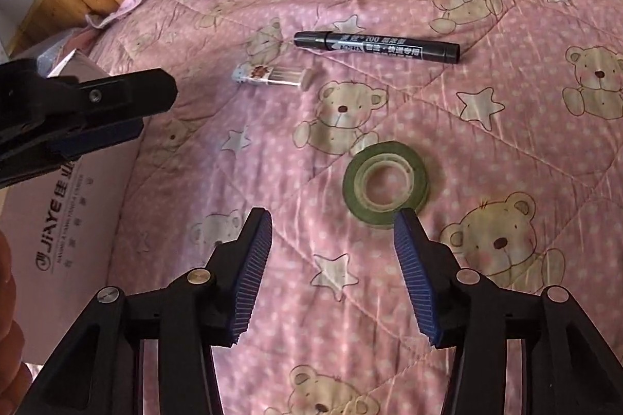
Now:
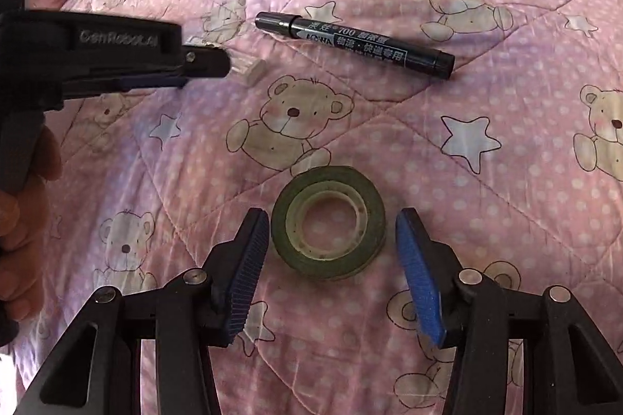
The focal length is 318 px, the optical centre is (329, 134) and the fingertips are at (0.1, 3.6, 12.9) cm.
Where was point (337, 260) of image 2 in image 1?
[396, 210]
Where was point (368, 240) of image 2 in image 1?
[417, 190]
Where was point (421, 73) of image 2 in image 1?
[435, 62]
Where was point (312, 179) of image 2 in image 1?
[367, 155]
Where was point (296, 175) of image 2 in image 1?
[354, 155]
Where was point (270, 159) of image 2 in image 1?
[332, 147]
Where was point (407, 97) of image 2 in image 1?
[428, 82]
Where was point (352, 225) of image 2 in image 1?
[403, 183]
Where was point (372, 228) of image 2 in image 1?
[419, 182]
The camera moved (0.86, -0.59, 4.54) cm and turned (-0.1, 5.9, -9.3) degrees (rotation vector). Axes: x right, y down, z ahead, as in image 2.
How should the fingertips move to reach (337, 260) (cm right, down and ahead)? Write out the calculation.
Match in image 1: (396, 210)
Lens distortion: too large to triangulate
Estimated depth ≈ 11.4 cm
Right of the camera ≈ 0.3 cm
Down from the camera ≈ 4.8 cm
Offset = (right, down, depth) − fingertips = (0.3, 4.8, 11.4) − (0.1, 3.6, 12.9) = (0.2, 1.2, -1.5) cm
Is that point where the fingertips would close? yes
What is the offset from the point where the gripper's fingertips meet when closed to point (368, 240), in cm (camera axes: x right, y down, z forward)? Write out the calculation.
Match in image 1: (417, 190)
Lens distortion: small
Corrected for the turn = (417, 190) rotated by (0.1, -5.9, 9.3) degrees = (373, 199)
Shift in y = 199 − 240 = -41 px
Pixels from centre = 199 − 134 = 65 px
Depth = (focal length × move down − pixels from centre × move ahead) / shift = (318 × (-0.59) − 65 × 4.54) / (-41) = (-187.62 − 295.1) / (-41) = -482.72 / (-41) = 11.8 cm
Right of the camera ≈ 1.5 cm
Down from the camera ≈ 4.1 cm
Offset = (right, down, depth) − fingertips = (1.5, 4.1, 11.8) − (0.1, 3.6, 12.9) = (1.4, 0.5, -1.1) cm
Is that point where the fingertips would close? yes
